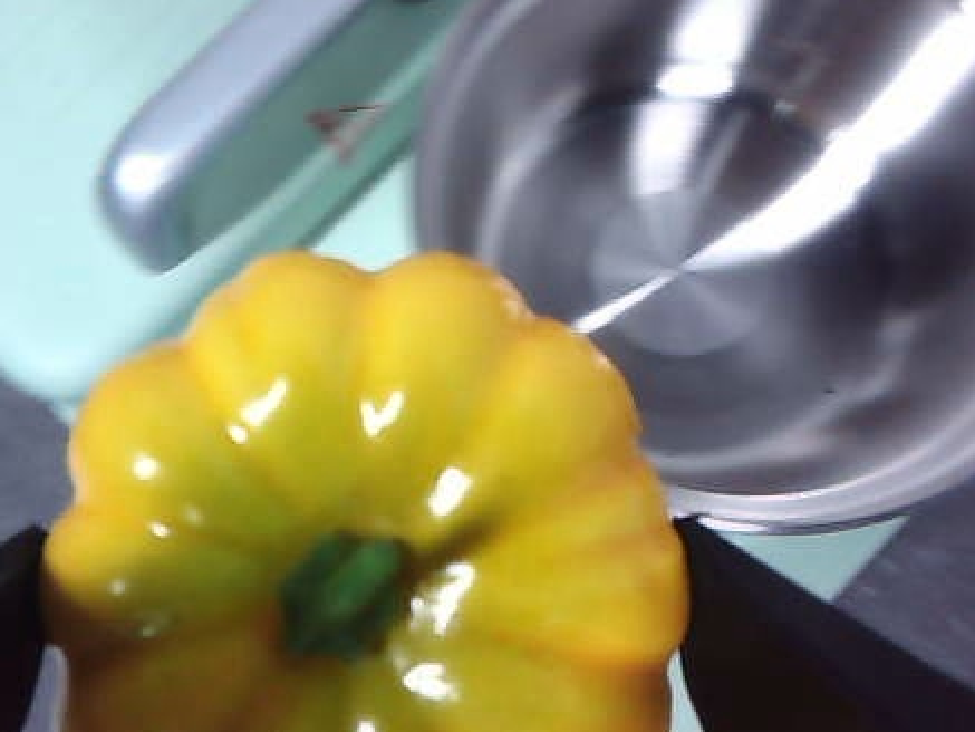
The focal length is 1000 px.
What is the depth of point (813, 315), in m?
0.291
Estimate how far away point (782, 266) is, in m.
0.299
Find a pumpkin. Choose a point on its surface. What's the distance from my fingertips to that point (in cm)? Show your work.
Where the fingertips would meet: pixel (364, 557), depth: about 12.3 cm
Pumpkin: pixel (371, 552), depth: about 10.0 cm
Ahead = object depth - fingertip depth = 10.0 - 12.3 = -2.3 cm
Right of the fingertips: about 0.0 cm
Down from the fingertips: about -0.6 cm
Total distance = sqrt(ahead^2 + right^2 + down^2) = sqrt((-2.3)^2 + 0.0^2 + (-0.6)^2) = 2.4 cm
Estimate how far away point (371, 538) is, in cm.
10.1
